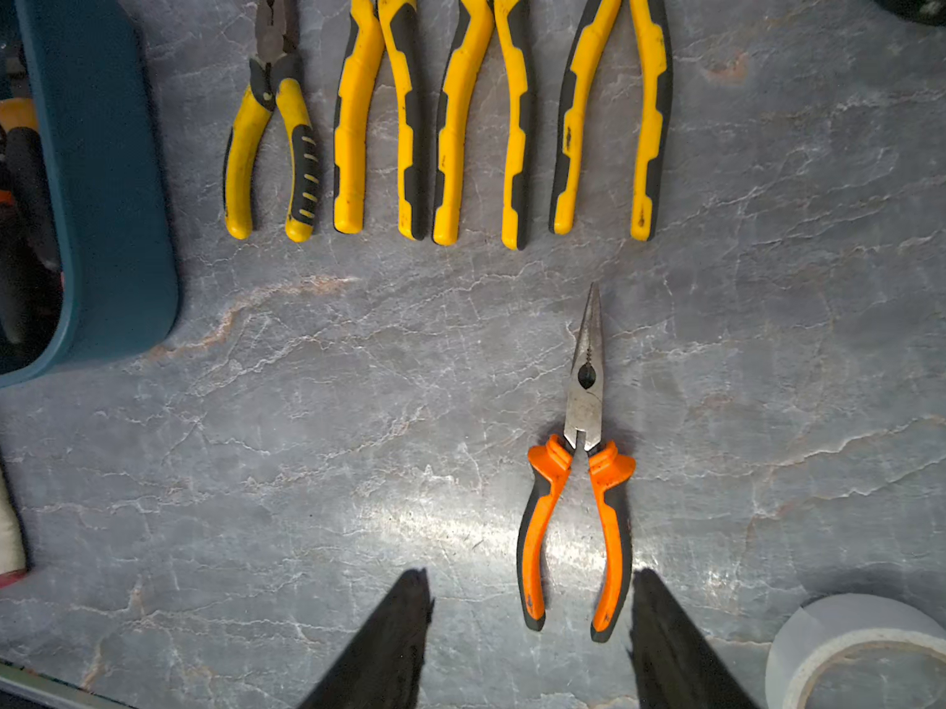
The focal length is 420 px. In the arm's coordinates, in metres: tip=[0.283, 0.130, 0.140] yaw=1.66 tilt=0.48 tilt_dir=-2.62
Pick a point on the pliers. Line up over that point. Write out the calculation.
Pliers: pixel (551, 457)
Spot straight below the gripper: (574, 463)
Error right in the image ≈ -0.012 m
Error up in the image ≈ 0.003 m
Image right, in the arm's axes = (cos(yaw), sin(yaw)) = (cos(1.66), sin(1.66)) = (-0.089, 0.996)
Image up, in the arm's axes = (-sin(yaw), cos(yaw)) = (-0.996, -0.089)
Move = error right · image right + error up · image up = -0.012 · (-0.089, 0.996) + 0.003 · (-0.996, -0.089) = (-0.002, -0.012) m
Target = tip + move = (0.283, 0.130) + (-0.002, -0.012) = (0.281, 0.118) m
Length of the move = √((-0.002)² + (-0.012)²) = 0.012 m
Lined up before the move (within 0.02 m)? 0.012 < 0.02, so yes
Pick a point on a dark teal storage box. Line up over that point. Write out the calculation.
Dark teal storage box: pixel (77, 34)
Spot straight below the gripper: (574, 463)
Error right in the image ≈ -0.271 m
Error up in the image ≈ 0.210 m
Image right, in the arm's axes = (cos(yaw), sin(yaw)) = (cos(1.66), sin(1.66)) = (-0.089, 0.996)
Image up, in the arm's axes = (-sin(yaw), cos(yaw)) = (-0.996, -0.089)
Move = error right · image right + error up · image up = -0.271 · (-0.089, 0.996) + 0.210 · (-0.996, -0.089) = (-0.185, -0.289) m
Target = tip + move = (0.283, 0.130) + (-0.185, -0.289) = (0.098, -0.159) m
Length of the move = √((-0.185)² + (-0.289)²) = 0.343 m
Lined up before the move (within 0.02 m)? 0.343 ≥ 0.02, so no
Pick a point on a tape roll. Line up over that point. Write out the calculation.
Tape roll: pixel (844, 624)
Spot straight below the gripper: (574, 463)
Error right in the image ≈ 0.118 m
Error up in the image ≈ -0.058 m
Image right, in the arm's axes = (cos(yaw), sin(yaw)) = (cos(1.66), sin(1.66)) = (-0.089, 0.996)
Image up, in the arm's axes = (-sin(yaw), cos(yaw)) = (-0.996, -0.089)
Move = error right · image right + error up · image up = 0.118 · (-0.089, 0.996) + (-0.058) · (-0.996, -0.089) = (0.047, 0.123) m
Target = tip + move = (0.283, 0.130) + (0.047, 0.123) = (0.330, 0.253) m
Length of the move = √(0.047² + 0.123²) = 0.132 m
Lined up before the move (within 0.02 m)? 0.132 ≥ 0.02, so no
